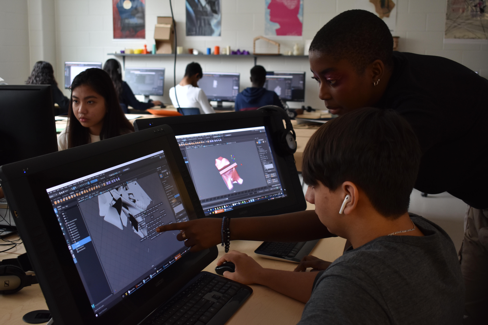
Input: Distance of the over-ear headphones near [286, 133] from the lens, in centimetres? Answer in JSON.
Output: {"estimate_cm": 197.9}
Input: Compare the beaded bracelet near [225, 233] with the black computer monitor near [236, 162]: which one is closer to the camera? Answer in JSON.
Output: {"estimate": "beaded bracelet"}
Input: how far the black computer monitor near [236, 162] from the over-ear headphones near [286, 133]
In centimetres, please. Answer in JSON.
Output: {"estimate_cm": 22.5}
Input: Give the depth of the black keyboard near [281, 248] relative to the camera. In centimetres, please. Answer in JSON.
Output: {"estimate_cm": 184.2}
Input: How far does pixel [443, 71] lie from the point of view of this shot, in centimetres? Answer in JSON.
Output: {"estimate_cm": 179.5}
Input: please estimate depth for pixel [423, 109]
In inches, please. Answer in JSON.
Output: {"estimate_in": 65.4}
